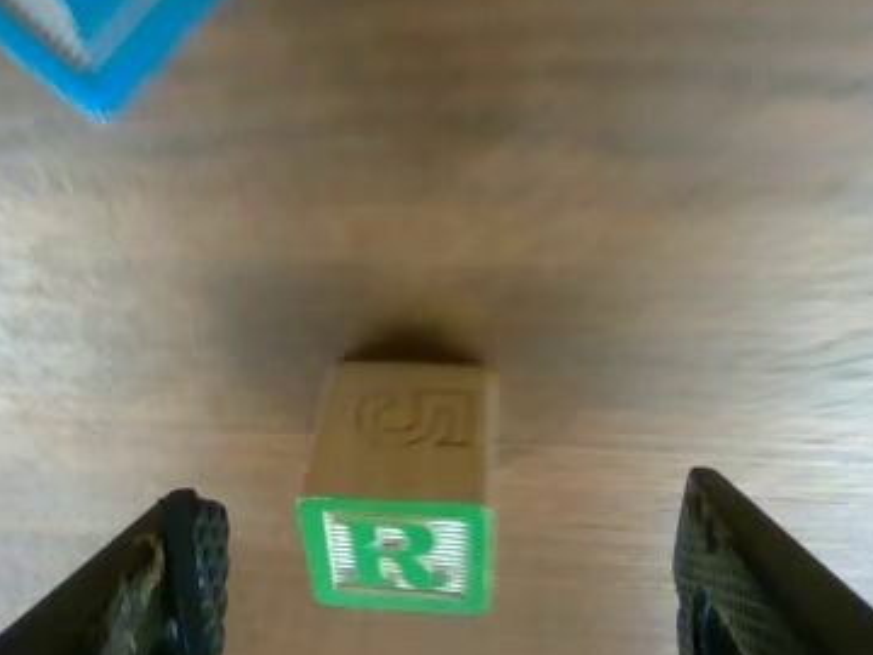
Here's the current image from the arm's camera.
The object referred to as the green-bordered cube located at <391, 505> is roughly 39 mm long.
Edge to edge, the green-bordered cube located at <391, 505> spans 26 mm.
